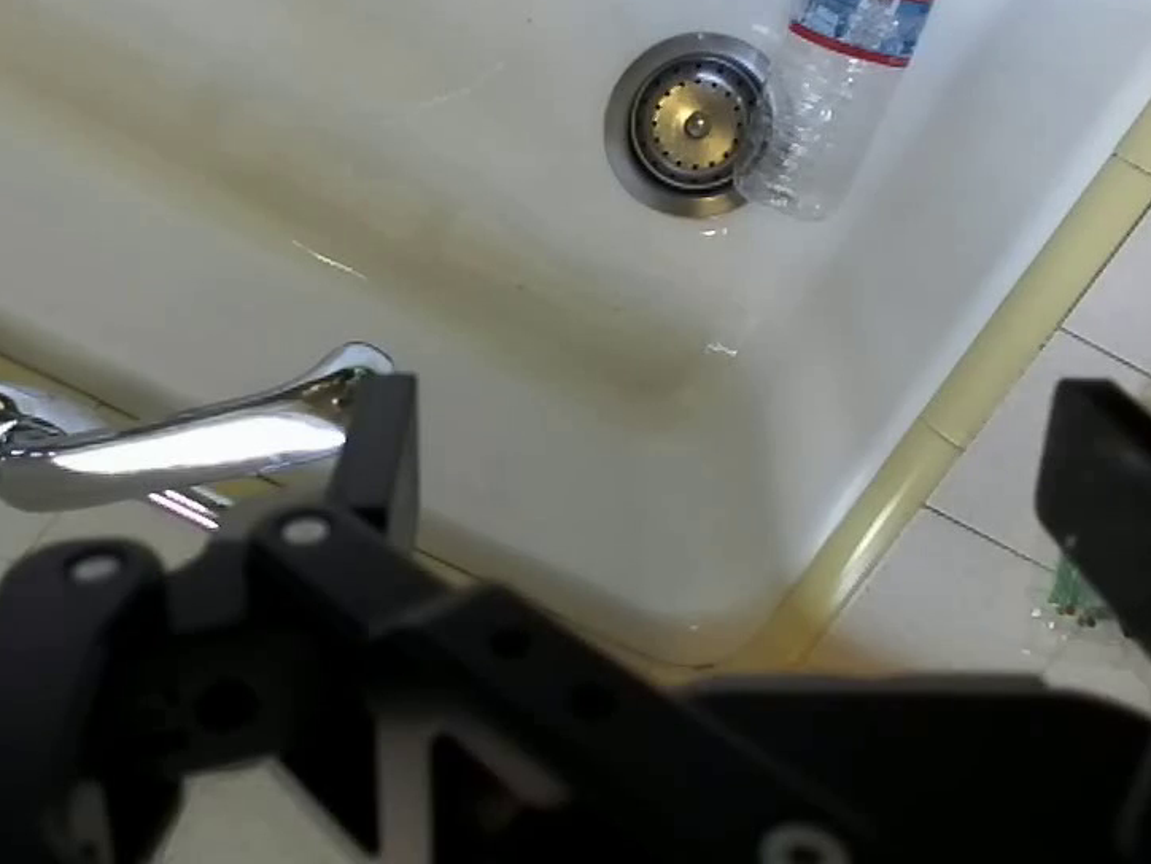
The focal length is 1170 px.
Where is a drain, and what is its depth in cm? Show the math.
Position in the image: (690, 86)
Edges: (664, 211), (697, 33)
Apparent span = sqrt((697 - 664)^2 + (211 - 33)^2) = 181 px
Real span: about 11.0 cm
Depth = focal length * real span / apparent span = 1170 * 11.0 / 181 = 71.1 cm
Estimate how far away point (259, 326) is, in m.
0.69
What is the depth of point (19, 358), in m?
0.61
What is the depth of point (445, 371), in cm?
74.0
